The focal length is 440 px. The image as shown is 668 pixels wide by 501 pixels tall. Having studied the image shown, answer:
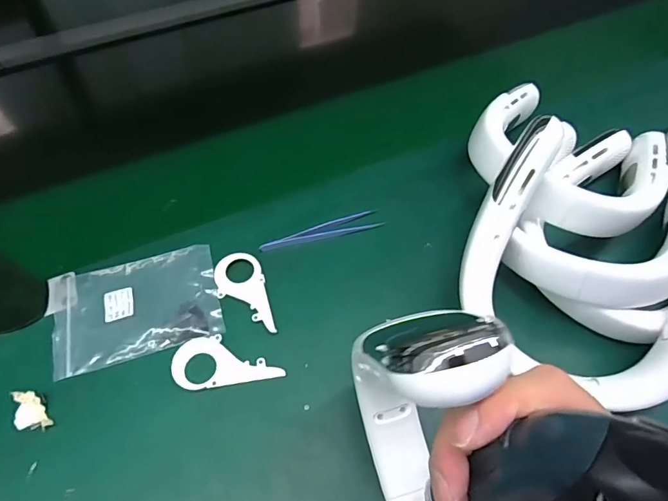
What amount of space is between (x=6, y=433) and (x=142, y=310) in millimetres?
137

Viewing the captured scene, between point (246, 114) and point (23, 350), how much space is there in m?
1.11

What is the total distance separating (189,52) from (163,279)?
1.04m

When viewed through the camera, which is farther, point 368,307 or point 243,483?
point 368,307

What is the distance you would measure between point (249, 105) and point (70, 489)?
121.3cm

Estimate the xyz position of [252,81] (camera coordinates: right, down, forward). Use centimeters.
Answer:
(-24.6, -50.6, 133.2)

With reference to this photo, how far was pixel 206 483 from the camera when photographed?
1.116 ft

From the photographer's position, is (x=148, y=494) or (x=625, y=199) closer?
(x=148, y=494)

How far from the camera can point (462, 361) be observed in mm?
167

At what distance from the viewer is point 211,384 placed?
37.7cm

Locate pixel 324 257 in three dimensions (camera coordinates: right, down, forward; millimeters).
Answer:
(-10, 8, 453)

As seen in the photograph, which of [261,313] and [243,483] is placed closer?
[243,483]

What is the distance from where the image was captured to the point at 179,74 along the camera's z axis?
1283 millimetres

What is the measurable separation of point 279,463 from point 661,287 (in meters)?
0.34

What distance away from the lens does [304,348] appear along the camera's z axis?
0.39 m

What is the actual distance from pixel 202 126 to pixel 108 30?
599 mm

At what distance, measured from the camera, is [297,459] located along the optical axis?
0.35 metres

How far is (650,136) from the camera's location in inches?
18.45

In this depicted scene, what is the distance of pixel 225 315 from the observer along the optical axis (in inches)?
16.37

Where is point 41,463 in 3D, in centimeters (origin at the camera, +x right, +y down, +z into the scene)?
(-23.0, 16.8, 35.1)

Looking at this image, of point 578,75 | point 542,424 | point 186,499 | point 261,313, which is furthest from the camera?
point 578,75

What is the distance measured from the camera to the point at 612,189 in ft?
1.61

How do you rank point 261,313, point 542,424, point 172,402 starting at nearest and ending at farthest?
point 542,424 < point 172,402 < point 261,313
